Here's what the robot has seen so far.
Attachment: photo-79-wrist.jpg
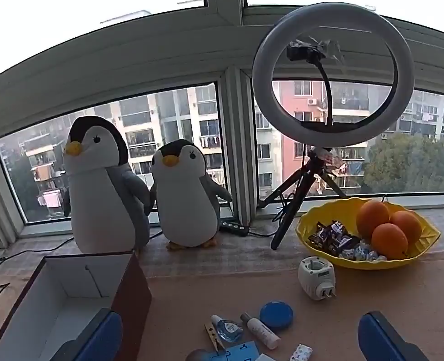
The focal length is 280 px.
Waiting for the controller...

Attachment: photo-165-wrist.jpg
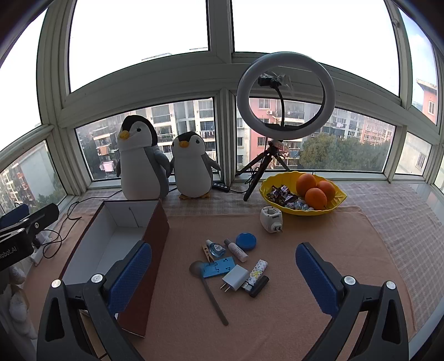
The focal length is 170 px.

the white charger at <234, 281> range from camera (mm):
305
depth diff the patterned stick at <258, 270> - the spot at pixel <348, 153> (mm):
-275
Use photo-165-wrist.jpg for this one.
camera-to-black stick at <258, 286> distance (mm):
301
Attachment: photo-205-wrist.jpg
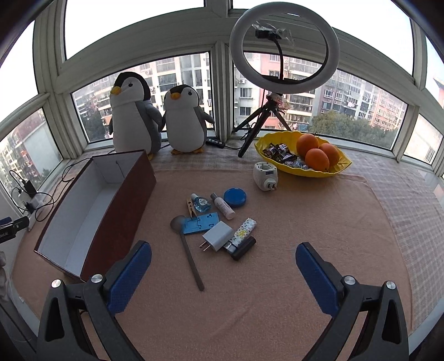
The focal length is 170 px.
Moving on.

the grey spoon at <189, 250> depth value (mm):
298
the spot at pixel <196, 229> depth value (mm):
328
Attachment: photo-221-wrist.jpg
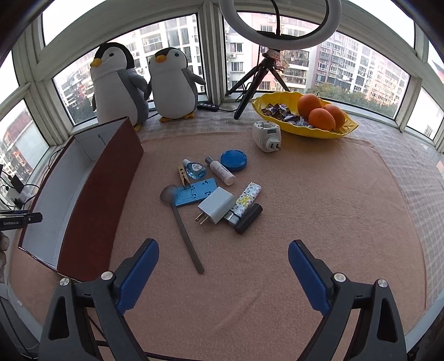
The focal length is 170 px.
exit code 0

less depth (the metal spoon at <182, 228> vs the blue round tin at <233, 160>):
metal spoon
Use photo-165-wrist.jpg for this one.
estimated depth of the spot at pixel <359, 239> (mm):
371
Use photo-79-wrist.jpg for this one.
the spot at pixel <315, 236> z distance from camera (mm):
489
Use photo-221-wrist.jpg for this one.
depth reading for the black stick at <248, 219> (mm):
242
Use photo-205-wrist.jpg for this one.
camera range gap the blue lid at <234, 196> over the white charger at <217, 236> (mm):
80
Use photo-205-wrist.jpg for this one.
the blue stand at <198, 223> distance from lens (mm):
337
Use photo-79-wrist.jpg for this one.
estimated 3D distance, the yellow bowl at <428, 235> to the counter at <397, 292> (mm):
164
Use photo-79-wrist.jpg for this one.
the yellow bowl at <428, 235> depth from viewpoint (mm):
450
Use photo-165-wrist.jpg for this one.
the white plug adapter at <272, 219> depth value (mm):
415
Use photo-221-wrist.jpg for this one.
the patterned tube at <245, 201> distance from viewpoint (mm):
265
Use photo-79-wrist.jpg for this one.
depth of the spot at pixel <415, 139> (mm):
586
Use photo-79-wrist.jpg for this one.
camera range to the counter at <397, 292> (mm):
380
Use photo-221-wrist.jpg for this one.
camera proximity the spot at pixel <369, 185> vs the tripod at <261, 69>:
spot at pixel <369, 185>
